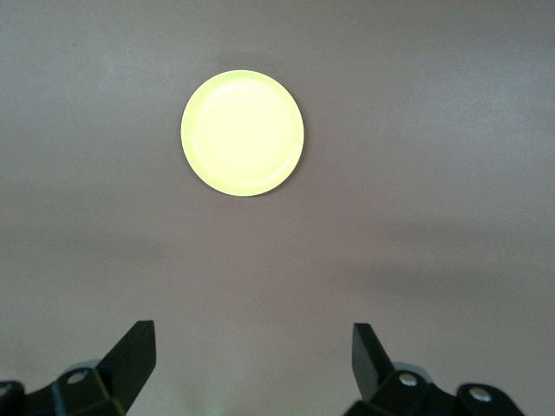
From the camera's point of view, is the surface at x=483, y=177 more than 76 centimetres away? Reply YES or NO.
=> NO
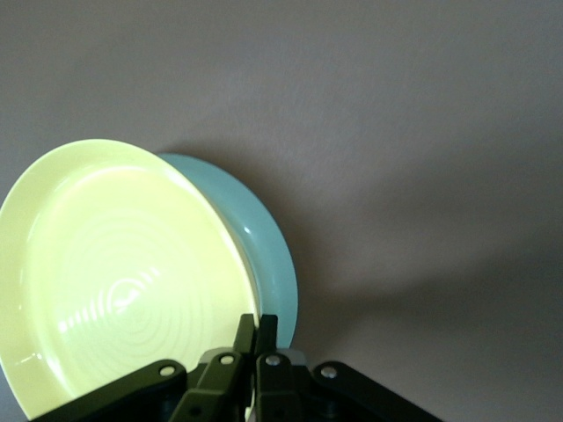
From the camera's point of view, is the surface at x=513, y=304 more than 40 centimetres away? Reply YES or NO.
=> NO
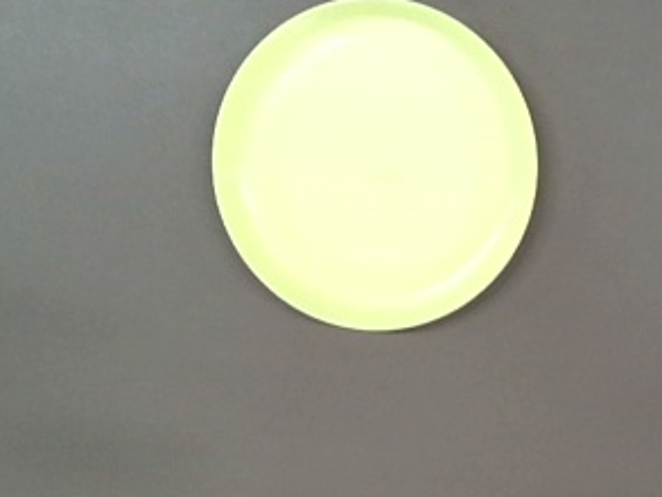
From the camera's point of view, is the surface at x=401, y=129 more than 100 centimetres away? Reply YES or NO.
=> NO
